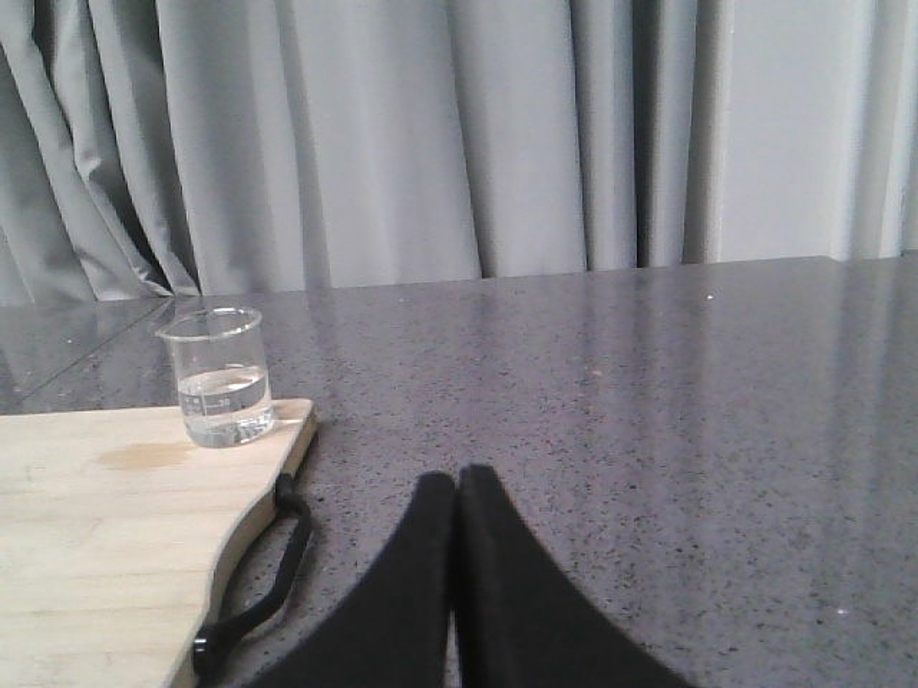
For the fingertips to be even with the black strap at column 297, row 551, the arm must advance 13.3 cm.
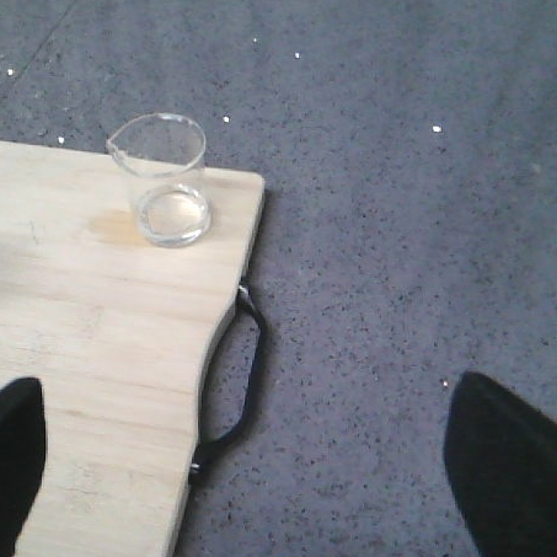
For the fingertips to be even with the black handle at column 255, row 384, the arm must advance 15.8 cm.
